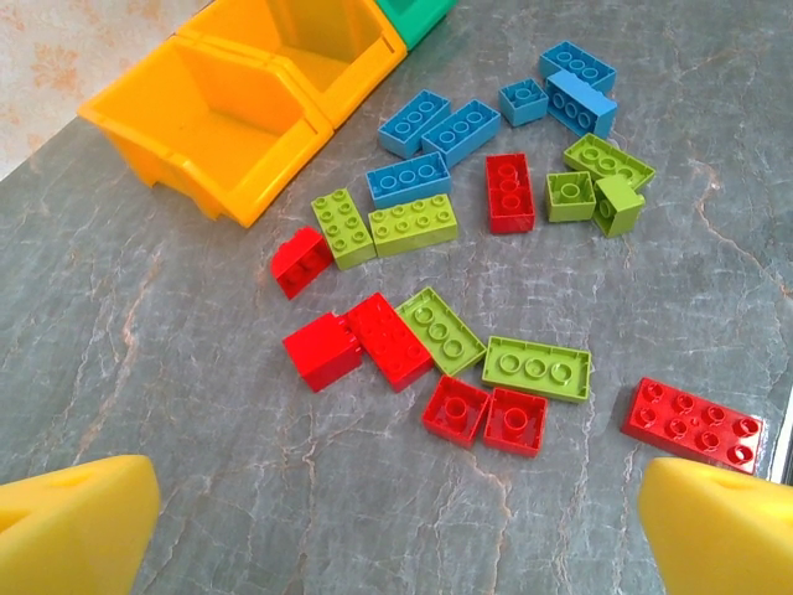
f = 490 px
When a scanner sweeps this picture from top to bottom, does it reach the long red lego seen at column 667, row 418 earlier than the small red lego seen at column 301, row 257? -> no
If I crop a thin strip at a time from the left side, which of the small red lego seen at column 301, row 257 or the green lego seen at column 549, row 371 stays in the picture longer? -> the green lego
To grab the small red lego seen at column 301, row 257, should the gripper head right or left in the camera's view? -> left
